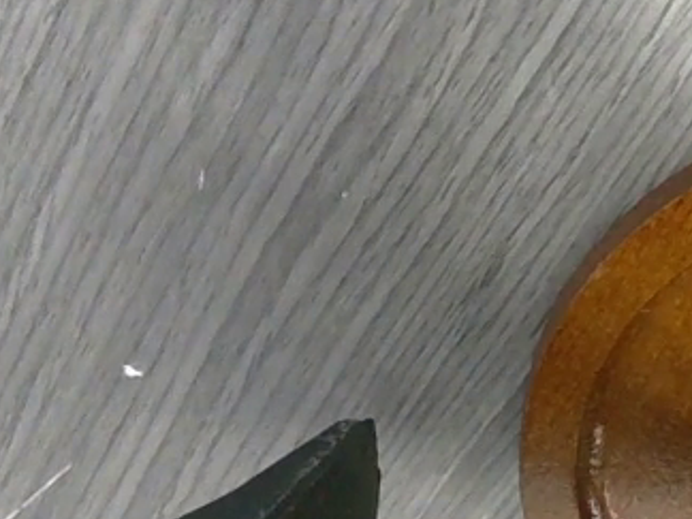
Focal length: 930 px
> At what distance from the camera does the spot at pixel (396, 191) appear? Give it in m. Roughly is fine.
Looks like 0.14 meters.
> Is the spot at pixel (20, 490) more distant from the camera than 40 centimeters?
No
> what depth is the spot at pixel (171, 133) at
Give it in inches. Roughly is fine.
About 6 inches.
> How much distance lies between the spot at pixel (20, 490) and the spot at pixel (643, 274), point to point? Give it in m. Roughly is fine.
Looks like 0.12 meters.
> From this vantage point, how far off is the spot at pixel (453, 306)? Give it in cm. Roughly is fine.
15 centimeters, roughly.
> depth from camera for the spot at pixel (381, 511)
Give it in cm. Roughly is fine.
It's roughly 16 centimeters from the lens.
